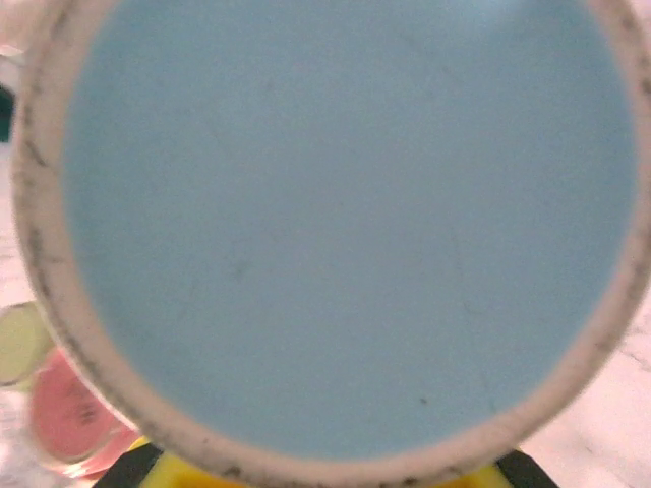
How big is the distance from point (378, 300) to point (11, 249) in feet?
1.774

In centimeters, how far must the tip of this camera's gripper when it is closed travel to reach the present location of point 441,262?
5.0

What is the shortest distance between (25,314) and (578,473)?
0.387m

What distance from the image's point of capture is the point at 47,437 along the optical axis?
0.235 meters

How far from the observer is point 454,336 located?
5.9 centimetres

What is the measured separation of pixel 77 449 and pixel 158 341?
22.9cm

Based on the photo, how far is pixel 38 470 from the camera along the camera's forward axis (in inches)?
14.49

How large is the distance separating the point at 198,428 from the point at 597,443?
0.292 meters

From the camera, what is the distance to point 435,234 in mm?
60

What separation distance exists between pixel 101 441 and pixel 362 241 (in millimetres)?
239

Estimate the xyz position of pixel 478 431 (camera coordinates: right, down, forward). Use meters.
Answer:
(0.022, 0.027, 0.058)

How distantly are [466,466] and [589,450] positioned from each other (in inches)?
10.53

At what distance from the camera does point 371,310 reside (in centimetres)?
5.9

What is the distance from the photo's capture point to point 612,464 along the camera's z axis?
0.249m

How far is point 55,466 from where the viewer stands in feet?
0.748

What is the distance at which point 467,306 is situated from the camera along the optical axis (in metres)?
0.059

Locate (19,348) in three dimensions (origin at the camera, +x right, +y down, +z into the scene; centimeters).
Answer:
(-21.2, 7.0, 27.5)

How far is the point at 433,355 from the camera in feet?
0.193

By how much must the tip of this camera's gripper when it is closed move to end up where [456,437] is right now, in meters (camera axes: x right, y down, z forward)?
(0.018, -0.009, -0.036)

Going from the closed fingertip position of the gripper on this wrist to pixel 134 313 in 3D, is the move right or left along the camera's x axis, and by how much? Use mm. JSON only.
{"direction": "left", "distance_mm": 29}

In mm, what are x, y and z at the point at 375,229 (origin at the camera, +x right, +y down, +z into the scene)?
(8, -3, 60)
